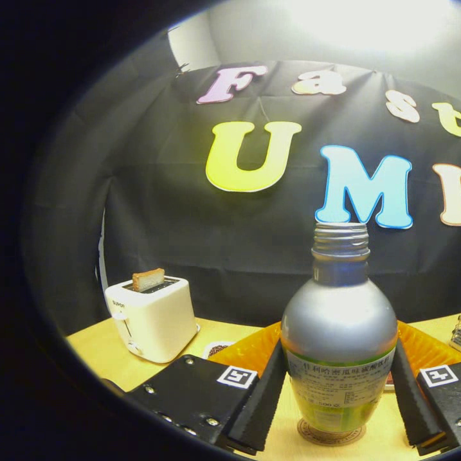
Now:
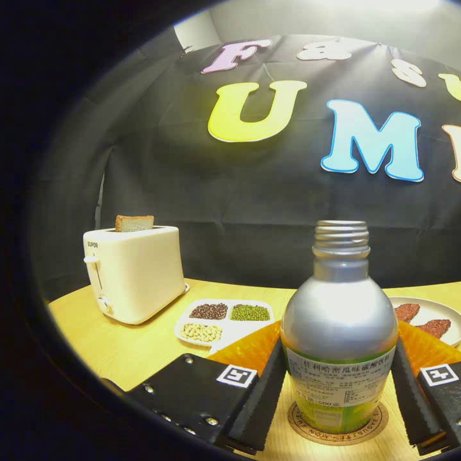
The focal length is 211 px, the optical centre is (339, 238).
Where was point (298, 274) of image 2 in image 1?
hidden
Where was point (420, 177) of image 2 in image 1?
[408, 224]
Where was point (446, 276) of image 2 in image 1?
[431, 312]
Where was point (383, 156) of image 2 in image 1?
[374, 205]
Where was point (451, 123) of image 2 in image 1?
[441, 161]
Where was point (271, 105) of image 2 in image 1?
[266, 150]
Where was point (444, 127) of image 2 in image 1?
[435, 167]
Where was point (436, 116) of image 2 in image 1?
[428, 154]
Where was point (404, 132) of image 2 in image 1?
[395, 178]
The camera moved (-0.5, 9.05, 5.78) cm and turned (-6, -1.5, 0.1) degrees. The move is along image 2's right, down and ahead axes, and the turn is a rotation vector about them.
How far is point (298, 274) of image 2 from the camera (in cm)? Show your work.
Same point in image 1: hidden, so can't triangulate
Estimated depth ~ 53.2 cm
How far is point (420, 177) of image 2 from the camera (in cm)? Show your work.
Same point in image 1: (408, 224)
Lens distortion: too large to triangulate
Estimated depth ~ 59.1 cm
